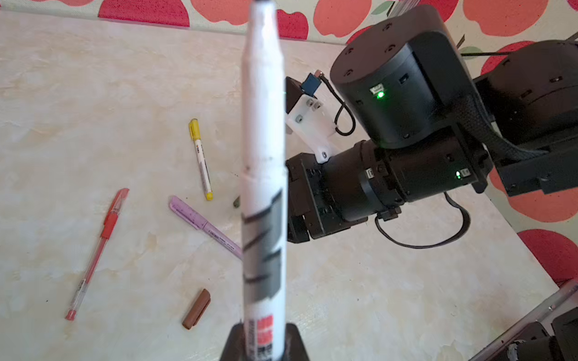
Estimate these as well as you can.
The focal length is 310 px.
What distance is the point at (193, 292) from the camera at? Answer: About 14.5 inches.
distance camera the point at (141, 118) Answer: About 18.3 inches.
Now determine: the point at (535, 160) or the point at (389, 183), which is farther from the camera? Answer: The point at (389, 183).
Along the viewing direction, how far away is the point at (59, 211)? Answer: About 13.7 inches.
